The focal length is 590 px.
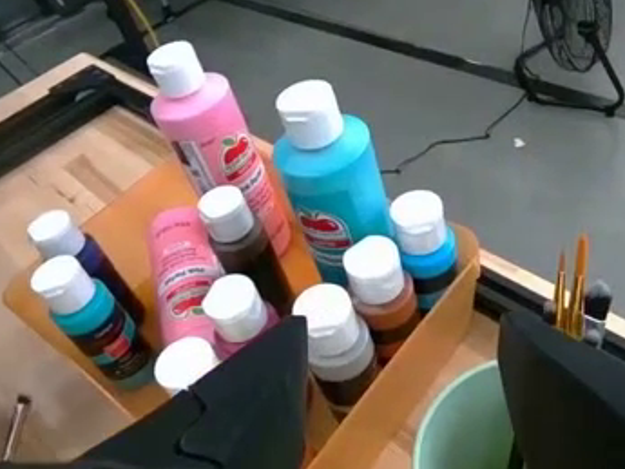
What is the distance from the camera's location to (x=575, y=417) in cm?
7.5

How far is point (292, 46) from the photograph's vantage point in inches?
96.60

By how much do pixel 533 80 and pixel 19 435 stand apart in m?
1.824

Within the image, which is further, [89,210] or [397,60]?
[397,60]

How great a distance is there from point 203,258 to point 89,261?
69 mm

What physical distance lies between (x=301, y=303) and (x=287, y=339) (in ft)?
0.581

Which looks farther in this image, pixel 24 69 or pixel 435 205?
pixel 24 69

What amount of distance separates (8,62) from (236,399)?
347.6 cm

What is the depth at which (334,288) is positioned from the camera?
0.885 ft

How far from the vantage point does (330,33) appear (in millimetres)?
2446

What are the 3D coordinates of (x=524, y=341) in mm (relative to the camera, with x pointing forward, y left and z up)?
(91, -34, -17)

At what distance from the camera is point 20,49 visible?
3.146 metres

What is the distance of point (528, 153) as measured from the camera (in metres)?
1.643

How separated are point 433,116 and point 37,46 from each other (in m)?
2.265

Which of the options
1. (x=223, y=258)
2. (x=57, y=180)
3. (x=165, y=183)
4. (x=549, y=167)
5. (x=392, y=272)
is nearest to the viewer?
(x=392, y=272)

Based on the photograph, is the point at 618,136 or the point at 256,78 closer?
the point at 618,136

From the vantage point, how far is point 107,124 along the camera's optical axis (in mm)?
651

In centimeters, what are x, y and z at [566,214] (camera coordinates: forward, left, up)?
(145.5, -65.0, 5.1)

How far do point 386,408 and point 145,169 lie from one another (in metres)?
0.368

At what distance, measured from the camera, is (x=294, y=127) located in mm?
273

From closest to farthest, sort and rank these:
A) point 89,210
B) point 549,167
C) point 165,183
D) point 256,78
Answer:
point 165,183 → point 89,210 → point 549,167 → point 256,78

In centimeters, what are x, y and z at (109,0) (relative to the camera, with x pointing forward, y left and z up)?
(233.6, 78.5, 91.1)

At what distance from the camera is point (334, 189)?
282mm
